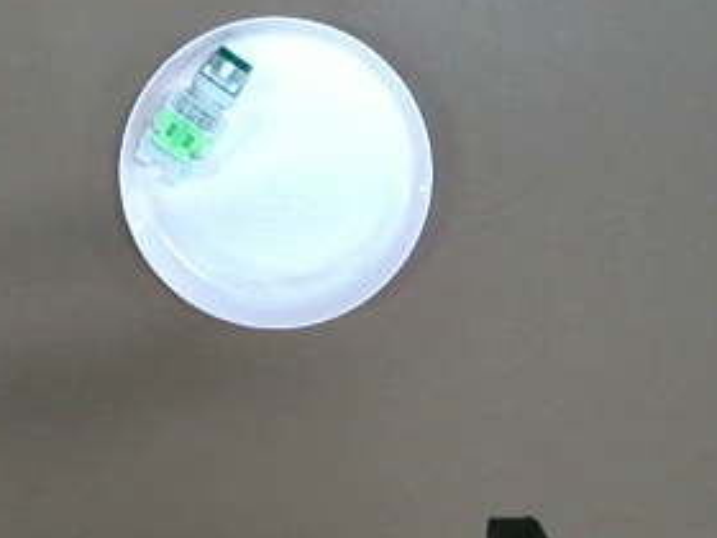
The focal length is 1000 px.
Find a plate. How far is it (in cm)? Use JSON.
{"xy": [298, 213], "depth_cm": 59.9}
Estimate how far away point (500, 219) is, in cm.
60.0
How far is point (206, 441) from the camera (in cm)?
62.0
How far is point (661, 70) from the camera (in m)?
0.59
